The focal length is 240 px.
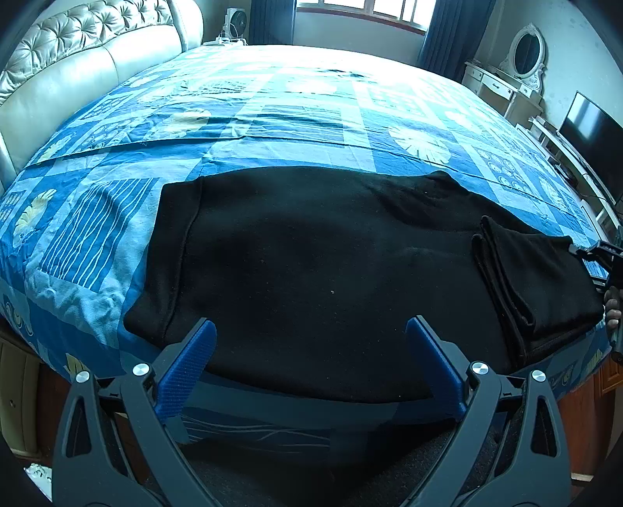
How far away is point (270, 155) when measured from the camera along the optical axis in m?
0.271

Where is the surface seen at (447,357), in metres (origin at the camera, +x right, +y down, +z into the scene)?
(0.052, 0.040, 0.075)

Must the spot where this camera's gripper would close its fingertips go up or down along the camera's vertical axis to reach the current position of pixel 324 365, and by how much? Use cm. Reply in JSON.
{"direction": "down", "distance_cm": 2.9}

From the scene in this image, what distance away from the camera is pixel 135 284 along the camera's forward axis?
0.156 meters

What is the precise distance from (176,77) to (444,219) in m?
0.864

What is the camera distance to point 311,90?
17.70 inches

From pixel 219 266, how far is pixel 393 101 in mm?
560

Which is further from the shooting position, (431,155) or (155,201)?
(431,155)

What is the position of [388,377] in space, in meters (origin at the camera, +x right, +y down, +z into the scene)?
(0.046, 0.074, 0.123)

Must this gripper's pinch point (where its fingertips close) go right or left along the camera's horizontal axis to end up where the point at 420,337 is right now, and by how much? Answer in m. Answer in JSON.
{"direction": "right", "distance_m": 0.049}

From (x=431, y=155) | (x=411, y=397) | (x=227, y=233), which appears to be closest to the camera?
(x=411, y=397)

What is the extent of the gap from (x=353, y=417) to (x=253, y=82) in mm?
658

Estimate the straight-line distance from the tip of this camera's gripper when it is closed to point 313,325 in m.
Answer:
0.012

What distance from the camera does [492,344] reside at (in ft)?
0.461

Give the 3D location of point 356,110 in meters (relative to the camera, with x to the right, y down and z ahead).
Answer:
(0.086, -0.269, 0.393)

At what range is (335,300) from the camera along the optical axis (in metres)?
0.149

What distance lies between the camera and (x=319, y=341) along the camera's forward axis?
133mm

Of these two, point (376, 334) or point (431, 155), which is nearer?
point (376, 334)

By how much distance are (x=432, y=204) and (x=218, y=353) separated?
228mm

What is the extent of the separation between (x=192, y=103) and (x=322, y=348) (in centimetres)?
50.5

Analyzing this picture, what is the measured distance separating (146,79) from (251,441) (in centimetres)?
108.3

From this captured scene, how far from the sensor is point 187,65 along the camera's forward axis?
67.0 cm

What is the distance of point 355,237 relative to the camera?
0.180 m

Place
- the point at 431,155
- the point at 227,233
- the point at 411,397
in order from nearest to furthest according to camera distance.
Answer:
1. the point at 411,397
2. the point at 227,233
3. the point at 431,155

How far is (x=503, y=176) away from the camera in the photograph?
1.120ft

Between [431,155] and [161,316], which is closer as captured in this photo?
[161,316]

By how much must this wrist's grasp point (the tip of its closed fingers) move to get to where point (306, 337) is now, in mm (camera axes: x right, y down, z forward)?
(-2, 15, 3)
